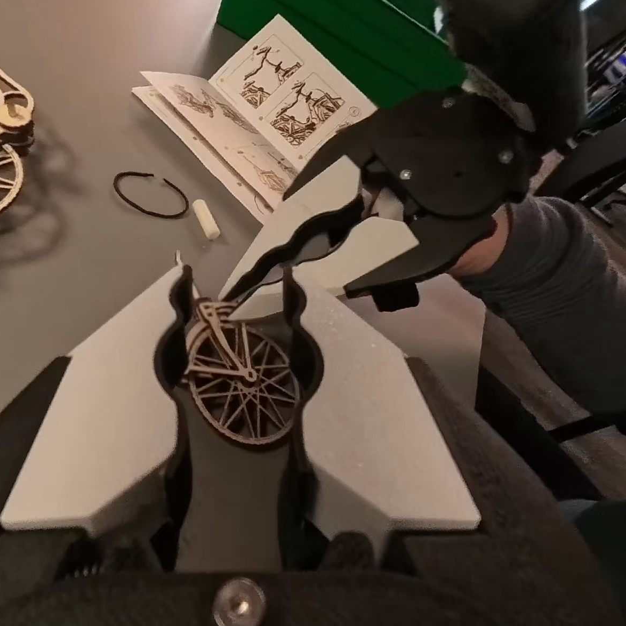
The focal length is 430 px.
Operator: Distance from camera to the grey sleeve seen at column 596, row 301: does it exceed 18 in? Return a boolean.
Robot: False
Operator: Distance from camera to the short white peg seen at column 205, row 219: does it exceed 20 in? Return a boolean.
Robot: False
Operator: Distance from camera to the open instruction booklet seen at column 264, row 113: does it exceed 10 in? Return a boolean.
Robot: True
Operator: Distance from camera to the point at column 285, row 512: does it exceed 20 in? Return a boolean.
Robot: False
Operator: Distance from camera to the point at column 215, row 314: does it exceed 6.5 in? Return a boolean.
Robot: True
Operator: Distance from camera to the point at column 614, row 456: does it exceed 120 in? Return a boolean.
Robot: False
